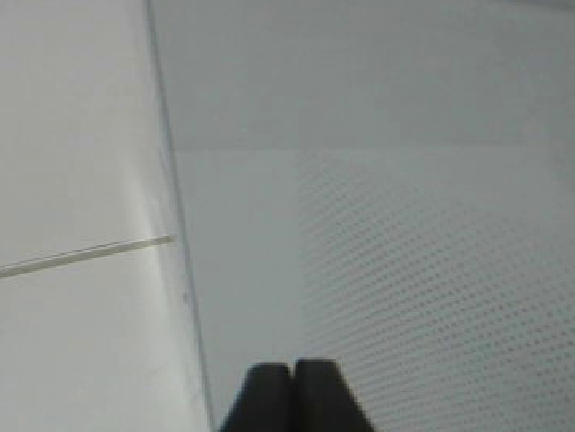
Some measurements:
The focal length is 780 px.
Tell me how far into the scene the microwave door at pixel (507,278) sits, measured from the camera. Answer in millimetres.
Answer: 153 millimetres.
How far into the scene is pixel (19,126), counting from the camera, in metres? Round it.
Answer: 0.66 metres.
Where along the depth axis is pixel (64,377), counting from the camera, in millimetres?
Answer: 412 millimetres.
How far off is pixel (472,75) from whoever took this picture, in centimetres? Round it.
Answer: 14 centimetres.
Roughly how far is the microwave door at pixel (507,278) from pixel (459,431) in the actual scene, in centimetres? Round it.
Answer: 5 centimetres.
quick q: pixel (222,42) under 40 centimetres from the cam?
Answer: Yes.
